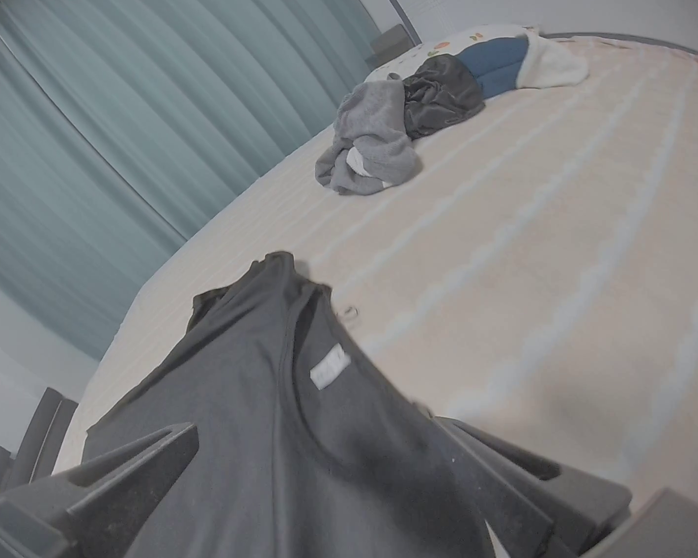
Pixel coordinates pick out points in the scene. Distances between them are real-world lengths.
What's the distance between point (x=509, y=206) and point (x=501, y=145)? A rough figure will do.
131 mm
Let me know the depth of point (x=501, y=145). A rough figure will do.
280 mm
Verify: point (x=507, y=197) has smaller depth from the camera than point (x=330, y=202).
yep
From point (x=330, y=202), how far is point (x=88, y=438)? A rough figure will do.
697 mm
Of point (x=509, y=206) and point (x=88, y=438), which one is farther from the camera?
point (x=88, y=438)
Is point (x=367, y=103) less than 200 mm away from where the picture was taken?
nope
